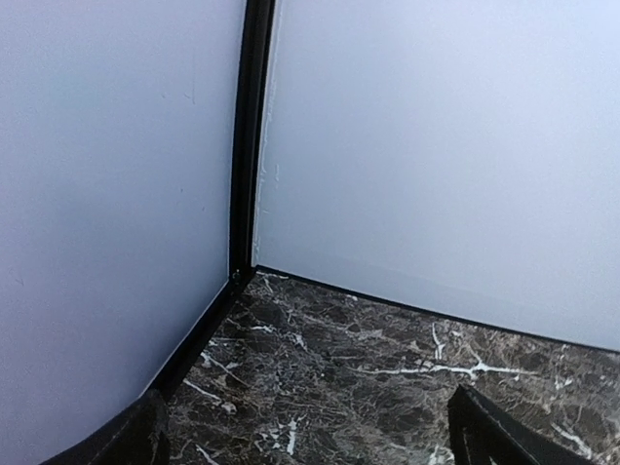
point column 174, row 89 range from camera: 11.0 inches
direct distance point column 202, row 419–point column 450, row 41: 20.2 inches
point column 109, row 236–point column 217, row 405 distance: 7.9 inches
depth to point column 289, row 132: 17.8 inches
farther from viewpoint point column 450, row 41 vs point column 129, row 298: point column 450, row 41
